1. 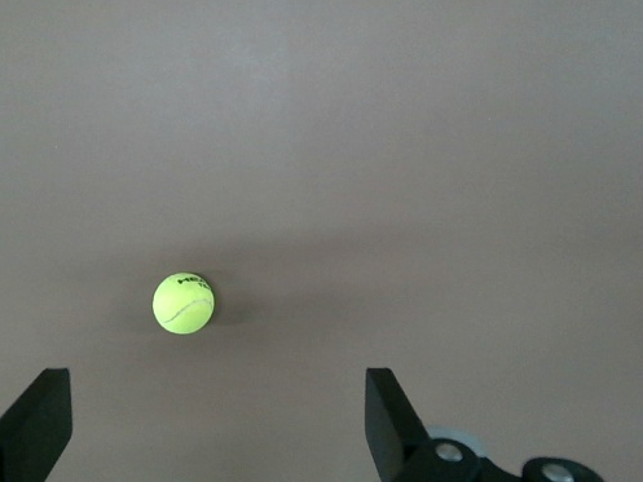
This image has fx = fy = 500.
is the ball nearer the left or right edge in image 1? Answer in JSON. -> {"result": "left"}
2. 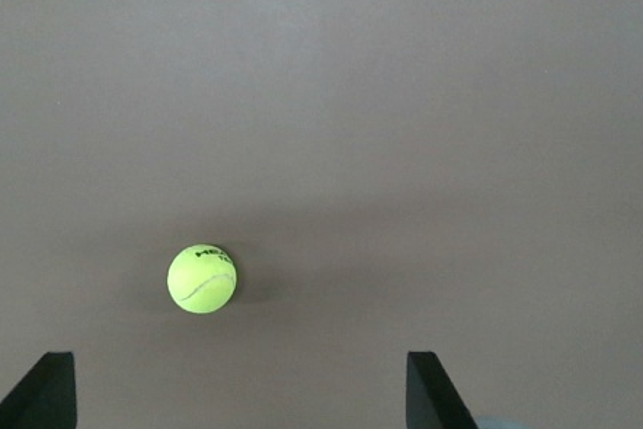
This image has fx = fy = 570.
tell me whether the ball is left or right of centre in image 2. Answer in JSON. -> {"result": "left"}
